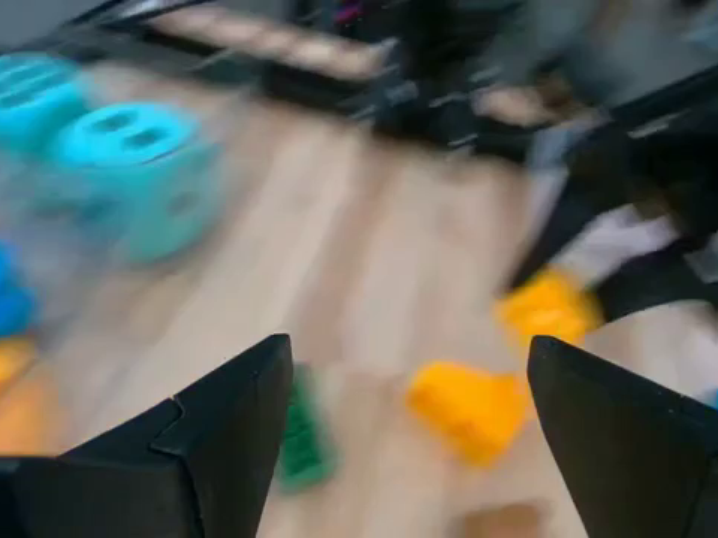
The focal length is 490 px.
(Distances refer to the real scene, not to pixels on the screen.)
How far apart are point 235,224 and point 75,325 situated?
0.450ft

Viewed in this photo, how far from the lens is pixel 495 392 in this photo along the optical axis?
0.939 feet

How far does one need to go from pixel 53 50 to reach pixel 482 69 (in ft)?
1.40

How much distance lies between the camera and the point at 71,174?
12.07 inches

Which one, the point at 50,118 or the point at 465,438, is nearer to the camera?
the point at 465,438

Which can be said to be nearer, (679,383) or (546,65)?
(546,65)

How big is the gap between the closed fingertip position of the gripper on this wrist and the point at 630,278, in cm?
17.3

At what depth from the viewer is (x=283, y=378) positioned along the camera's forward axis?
96mm

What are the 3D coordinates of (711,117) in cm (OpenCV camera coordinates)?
(15.3, -6.6, 20.5)

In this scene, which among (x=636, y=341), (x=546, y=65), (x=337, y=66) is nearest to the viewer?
(x=546, y=65)

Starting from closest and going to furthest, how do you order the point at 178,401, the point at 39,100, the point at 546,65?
the point at 178,401, the point at 546,65, the point at 39,100

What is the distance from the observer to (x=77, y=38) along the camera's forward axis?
50.8 centimetres

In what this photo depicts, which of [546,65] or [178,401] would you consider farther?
[546,65]

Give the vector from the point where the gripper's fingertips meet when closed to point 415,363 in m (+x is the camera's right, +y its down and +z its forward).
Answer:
(0.025, 0.045, 0.222)

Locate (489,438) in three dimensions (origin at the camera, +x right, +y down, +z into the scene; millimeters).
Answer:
(74, 96, 270)

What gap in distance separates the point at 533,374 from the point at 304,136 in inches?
17.10

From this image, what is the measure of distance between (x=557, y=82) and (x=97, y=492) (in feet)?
0.81

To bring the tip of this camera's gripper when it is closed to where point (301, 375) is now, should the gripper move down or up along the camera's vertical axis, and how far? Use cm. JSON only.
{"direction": "down", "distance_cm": 4.5}

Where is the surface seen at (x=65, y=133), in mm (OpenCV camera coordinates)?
(-190, -88, 318)

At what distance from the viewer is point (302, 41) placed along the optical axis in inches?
25.32

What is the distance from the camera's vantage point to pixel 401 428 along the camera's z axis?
0.30m

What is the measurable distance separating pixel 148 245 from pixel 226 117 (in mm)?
212

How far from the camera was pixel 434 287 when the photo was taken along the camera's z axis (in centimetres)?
38.1

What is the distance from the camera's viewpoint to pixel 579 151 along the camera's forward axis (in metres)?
0.22

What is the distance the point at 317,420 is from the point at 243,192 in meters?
0.23

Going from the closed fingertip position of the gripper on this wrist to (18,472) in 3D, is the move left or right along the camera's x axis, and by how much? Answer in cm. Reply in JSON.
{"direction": "left", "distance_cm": 3.8}

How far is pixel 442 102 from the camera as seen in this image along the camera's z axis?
0.50 m
